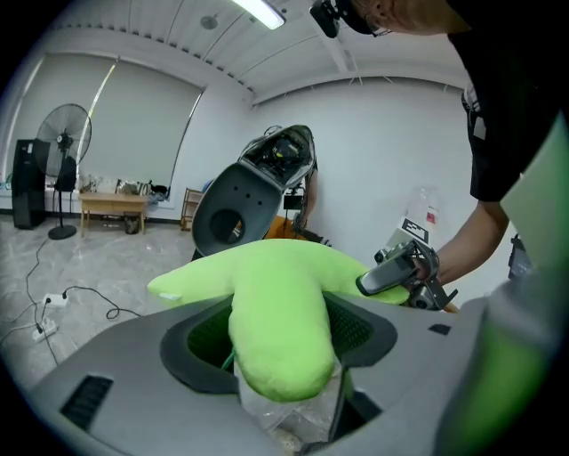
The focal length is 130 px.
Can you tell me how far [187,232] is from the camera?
1.960 m

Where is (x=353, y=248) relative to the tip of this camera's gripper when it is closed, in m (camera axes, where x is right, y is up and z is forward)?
(0.676, -0.129, 1.056)

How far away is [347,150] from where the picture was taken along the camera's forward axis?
4.102 ft

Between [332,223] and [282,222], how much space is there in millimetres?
626

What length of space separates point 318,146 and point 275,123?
1034 mm

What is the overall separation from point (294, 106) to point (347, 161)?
1377 mm

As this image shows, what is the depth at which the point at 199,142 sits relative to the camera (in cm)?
194.3

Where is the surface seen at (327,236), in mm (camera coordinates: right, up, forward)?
(485, -80, 1341)

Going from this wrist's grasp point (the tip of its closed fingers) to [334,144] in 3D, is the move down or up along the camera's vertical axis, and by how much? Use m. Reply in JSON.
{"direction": "up", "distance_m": 1.019}

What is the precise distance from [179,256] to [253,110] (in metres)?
3.024

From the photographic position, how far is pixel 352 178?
1218 millimetres

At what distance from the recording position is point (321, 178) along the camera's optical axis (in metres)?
1.424

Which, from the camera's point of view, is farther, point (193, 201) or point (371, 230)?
point (193, 201)

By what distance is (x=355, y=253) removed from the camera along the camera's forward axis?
1.148 meters

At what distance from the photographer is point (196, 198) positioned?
213.5 cm

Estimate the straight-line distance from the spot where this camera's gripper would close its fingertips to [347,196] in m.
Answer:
1.366

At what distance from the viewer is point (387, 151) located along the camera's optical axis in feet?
3.284

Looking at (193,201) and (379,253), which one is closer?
(379,253)

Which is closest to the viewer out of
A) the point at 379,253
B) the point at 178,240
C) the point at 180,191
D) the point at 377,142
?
the point at 379,253

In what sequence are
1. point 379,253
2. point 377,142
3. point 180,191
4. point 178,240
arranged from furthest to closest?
point 180,191
point 178,240
point 377,142
point 379,253

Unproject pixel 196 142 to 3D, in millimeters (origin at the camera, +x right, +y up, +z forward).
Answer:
(-1491, 1528, 1914)

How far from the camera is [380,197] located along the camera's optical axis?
1054 mm

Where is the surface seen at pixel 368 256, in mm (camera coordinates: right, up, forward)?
(790, -254, 1069)

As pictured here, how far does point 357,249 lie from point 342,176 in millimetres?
757

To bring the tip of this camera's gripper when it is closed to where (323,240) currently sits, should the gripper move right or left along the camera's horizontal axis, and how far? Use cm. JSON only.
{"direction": "right", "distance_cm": 42.6}

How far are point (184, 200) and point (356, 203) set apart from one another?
8.482 feet
